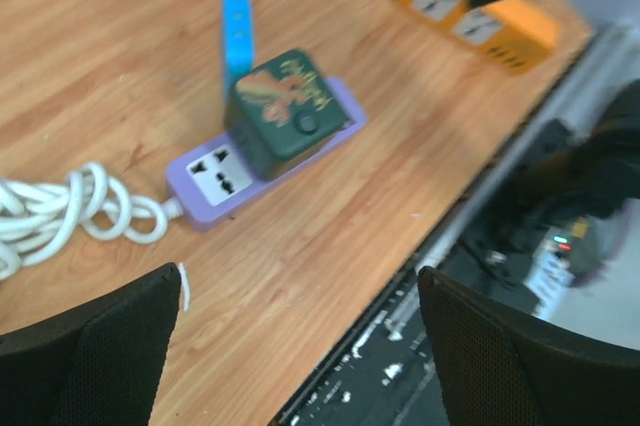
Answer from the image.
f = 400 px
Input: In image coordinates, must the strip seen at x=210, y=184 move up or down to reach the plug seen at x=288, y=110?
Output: up
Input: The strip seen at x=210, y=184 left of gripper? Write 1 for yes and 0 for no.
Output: 1
